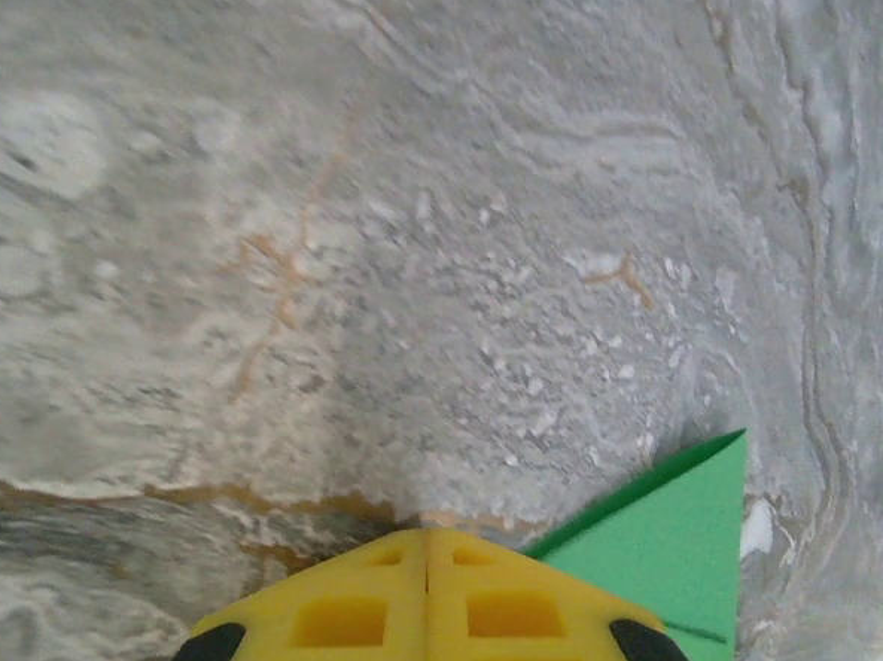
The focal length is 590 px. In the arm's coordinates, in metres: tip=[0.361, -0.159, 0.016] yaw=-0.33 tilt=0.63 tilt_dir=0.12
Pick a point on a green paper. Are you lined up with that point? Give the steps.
Green paper: at (660, 542)
Going straight down, the gripper lands at: (416, 556)
Offset right in the picture ≈ 0.062 m
Offset up in the picture ≈ -0.016 m (measured in the arm's xy plane; from this camera angle, the point appears above the landing spot)
Picture right, in the arm's axes = (cos(yaw), sin(yaw)) = (cos(-0.33), sin(-0.33)) = (0.946, -0.324)
Picture up, in the arm's axes = (-sin(yaw), cos(yaw)) = (0.324, 0.946)
Move = offset right · picture right + offset up · picture up = 0.062 · (0.946, -0.324) + (-0.016) · (0.324, 0.946) = (0.053, -0.035) m
New position = tip + move = (0.361, -0.159) + (0.053, -0.035) = (0.414, -0.194) m
Distance to move = √(0.053² + (-0.035)²) = 0.064 m
Lined up (within 0.02 m)? 0.064 ≥ 0.02, so no
